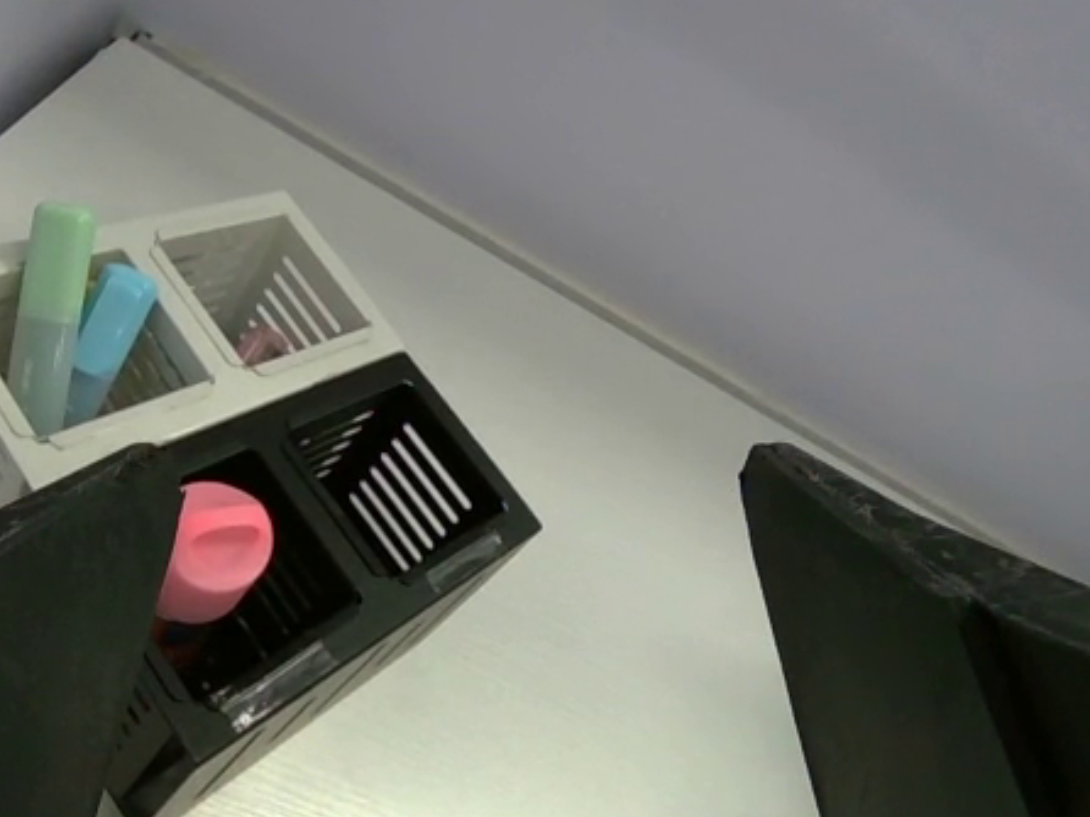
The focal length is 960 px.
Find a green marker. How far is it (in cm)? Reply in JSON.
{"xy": [62, 226], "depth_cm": 36.5}
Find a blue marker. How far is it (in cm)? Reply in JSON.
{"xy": [116, 311], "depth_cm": 38.5}
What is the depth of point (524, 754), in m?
0.50
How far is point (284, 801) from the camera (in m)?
0.43
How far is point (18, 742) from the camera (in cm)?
10.1
